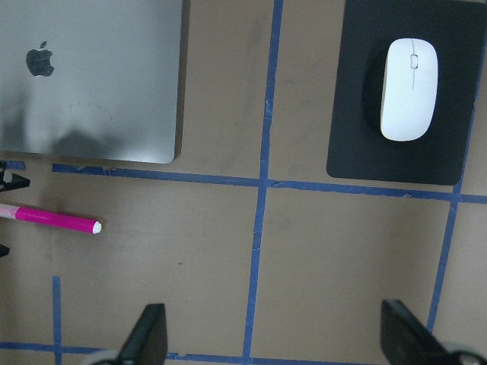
Current distance from fingertips to the white mouse located at x=412, y=64? Tell me briefly. Answer: 33.5 centimeters away.
